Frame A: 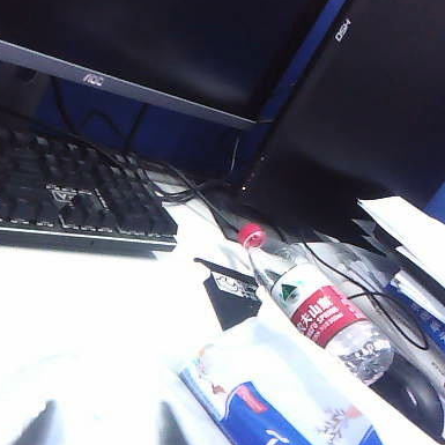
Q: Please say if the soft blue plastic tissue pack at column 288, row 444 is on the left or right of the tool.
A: right
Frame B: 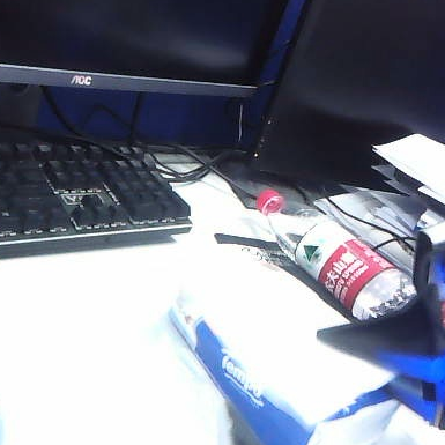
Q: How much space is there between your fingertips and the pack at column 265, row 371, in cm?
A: 27.4
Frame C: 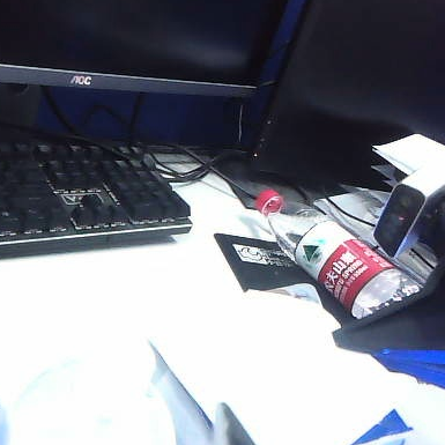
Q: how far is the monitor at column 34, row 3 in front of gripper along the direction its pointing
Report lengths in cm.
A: 41.4
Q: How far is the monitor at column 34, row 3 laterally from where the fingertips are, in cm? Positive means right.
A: -10.3
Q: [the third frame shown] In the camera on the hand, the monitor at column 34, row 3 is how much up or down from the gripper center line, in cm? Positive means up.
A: 0.7
